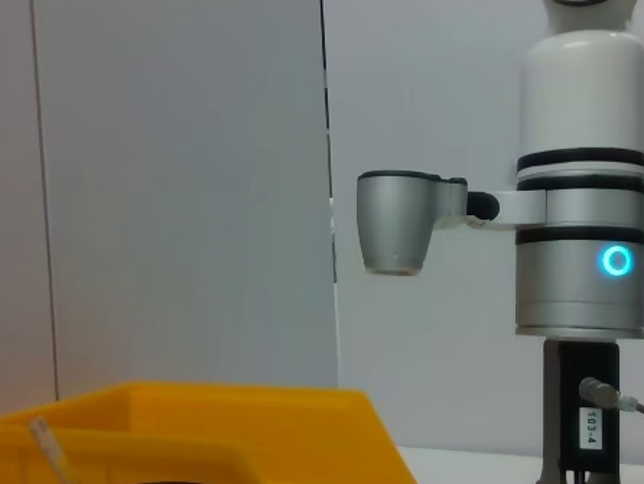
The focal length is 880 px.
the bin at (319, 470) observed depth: 538mm
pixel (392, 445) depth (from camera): 524mm
